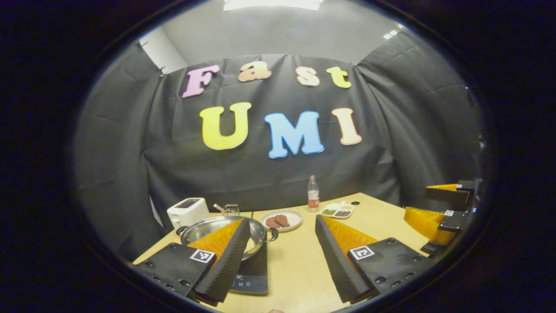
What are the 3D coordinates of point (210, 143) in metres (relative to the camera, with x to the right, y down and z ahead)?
(-0.424, -0.109, 0.793)

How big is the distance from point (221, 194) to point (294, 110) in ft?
2.591

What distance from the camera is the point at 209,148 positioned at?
787 mm

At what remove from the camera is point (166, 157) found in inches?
29.36

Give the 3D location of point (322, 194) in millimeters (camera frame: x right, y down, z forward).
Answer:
(294, 270, 857)

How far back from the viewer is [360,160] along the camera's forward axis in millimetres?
858

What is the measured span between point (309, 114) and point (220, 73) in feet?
2.824

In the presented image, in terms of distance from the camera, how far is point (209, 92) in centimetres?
86.0

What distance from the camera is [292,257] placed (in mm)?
357

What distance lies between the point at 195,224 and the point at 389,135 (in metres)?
1.351

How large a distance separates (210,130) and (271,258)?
850 mm

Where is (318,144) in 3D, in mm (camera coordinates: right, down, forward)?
(264, -99, 862)

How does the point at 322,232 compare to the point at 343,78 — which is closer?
the point at 322,232

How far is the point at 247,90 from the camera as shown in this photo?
0.892m

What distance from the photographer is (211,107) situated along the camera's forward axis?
2.746 feet

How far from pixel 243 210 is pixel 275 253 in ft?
1.614

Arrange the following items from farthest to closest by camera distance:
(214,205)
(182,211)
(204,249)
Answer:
(214,205), (182,211), (204,249)

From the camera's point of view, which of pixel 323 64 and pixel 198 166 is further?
pixel 323 64

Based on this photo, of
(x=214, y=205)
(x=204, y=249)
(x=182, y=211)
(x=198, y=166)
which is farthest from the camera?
(x=198, y=166)

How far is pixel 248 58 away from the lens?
38.27 inches

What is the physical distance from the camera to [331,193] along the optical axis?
85.8cm

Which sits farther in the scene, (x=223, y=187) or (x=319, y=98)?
(x=319, y=98)

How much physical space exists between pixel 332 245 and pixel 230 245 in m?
0.080
